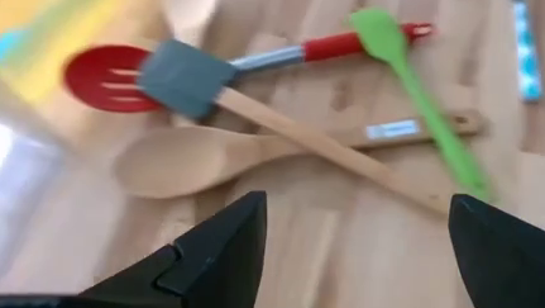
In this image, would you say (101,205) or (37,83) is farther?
(37,83)

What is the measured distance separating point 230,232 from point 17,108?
0.43m

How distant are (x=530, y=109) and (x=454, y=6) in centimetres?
13.8

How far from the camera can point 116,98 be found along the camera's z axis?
0.39m

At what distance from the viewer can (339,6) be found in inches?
16.84

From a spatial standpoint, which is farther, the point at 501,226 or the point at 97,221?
the point at 97,221

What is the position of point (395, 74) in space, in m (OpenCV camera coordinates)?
(0.116, -0.075, 0.374)

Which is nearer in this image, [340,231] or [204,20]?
[340,231]

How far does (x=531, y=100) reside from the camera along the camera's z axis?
1.101ft

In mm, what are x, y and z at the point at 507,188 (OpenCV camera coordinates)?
(186, 27, 306)

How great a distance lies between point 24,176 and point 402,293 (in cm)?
34.1

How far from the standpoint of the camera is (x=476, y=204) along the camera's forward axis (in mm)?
91

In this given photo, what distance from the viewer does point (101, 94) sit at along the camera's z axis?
0.38 meters

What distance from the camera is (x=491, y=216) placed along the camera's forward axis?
3.29 inches

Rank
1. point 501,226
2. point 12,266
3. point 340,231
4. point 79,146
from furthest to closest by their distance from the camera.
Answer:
point 79,146 → point 12,266 → point 340,231 → point 501,226

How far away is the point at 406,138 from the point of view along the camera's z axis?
0.33 meters

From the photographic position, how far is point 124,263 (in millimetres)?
337

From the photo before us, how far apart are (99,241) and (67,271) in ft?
0.10

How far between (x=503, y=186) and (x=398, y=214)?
88mm

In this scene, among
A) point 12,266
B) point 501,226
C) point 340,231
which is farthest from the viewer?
point 12,266

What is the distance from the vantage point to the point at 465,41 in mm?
379

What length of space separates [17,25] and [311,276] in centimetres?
44.0

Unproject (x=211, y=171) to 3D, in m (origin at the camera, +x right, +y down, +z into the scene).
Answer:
(-0.047, 0.014, 0.337)
